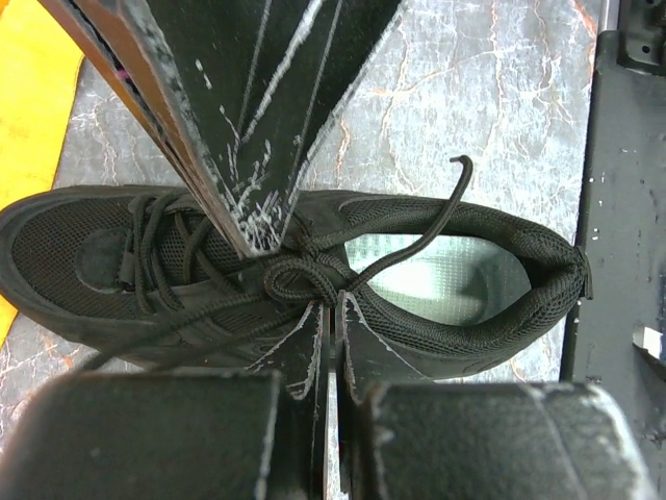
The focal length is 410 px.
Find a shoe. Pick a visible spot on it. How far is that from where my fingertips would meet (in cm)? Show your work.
Where the fingertips would meet: pixel (334, 303), depth ≈ 14.9 cm
Shoe: pixel (126, 271), depth ≈ 17.1 cm
Ahead = object depth - fingertip depth = 17.1 - 14.9 = 2.2 cm
Right of the fingertips ≈ -8.8 cm
Down from the fingertips ≈ -1.0 cm
Distance = sqrt(ahead^2 + right^2 + down^2) = sqrt(2.2^2 + (-8.8)^2 + (-1.0)^2) = 9.1 cm
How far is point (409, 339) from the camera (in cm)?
16.2
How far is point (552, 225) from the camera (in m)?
0.273
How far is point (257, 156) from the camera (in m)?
0.099
